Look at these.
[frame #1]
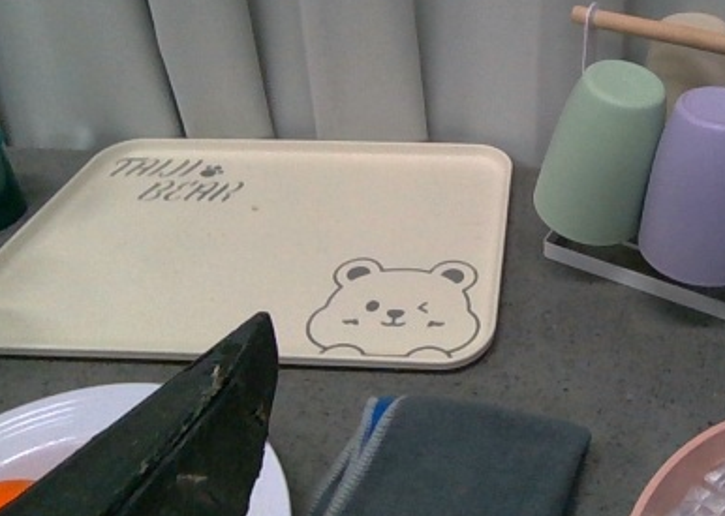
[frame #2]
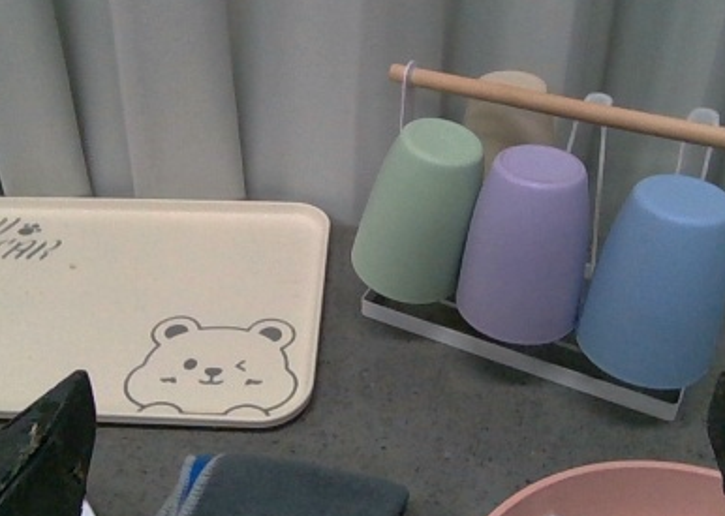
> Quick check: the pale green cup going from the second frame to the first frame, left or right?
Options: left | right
right
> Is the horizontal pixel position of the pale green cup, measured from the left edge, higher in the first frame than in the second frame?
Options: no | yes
yes
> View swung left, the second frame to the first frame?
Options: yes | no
yes
